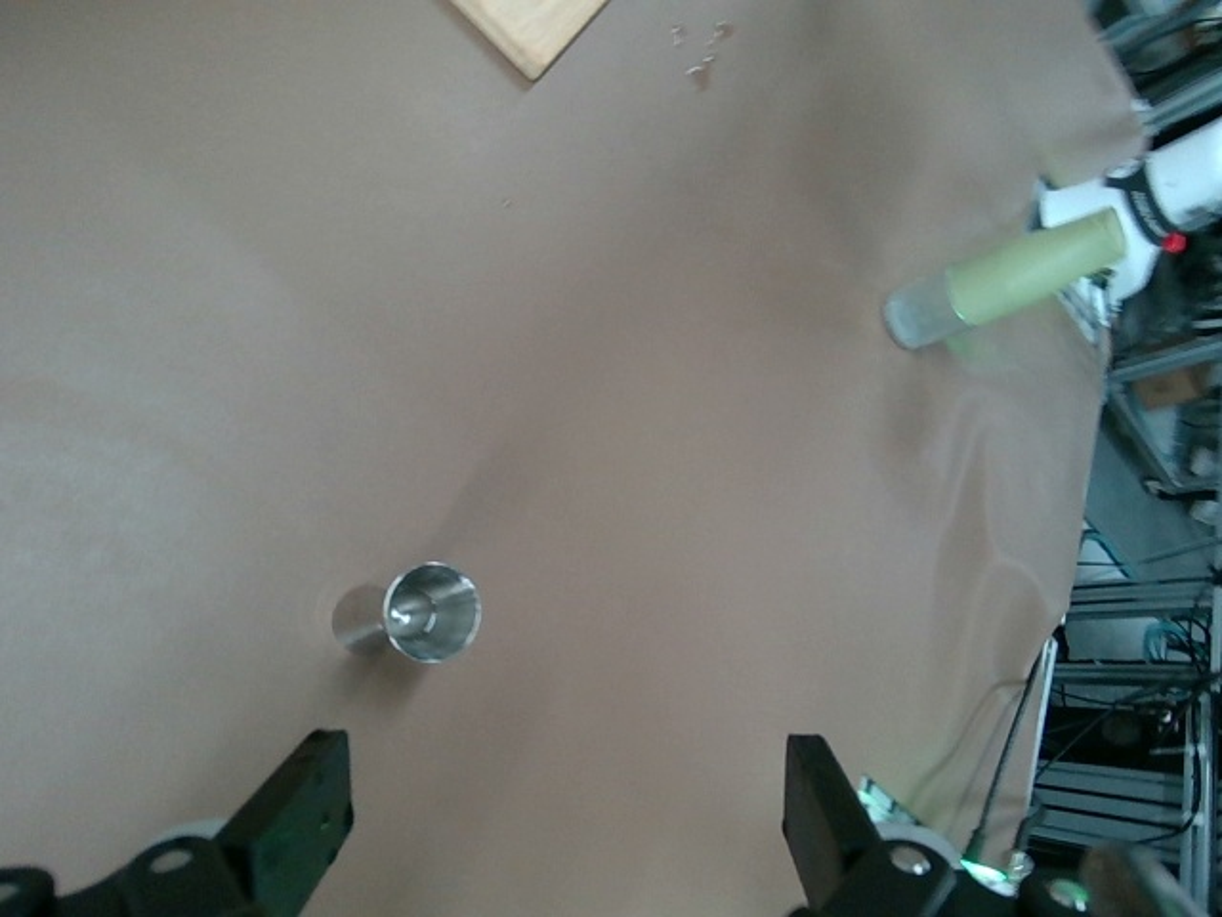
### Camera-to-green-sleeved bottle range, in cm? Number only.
73.1

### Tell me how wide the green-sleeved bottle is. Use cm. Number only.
6.7

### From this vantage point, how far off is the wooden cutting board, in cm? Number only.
59.5

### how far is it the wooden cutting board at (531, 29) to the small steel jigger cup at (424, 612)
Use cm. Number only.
48.1

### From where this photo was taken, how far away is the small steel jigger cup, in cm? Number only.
37.9

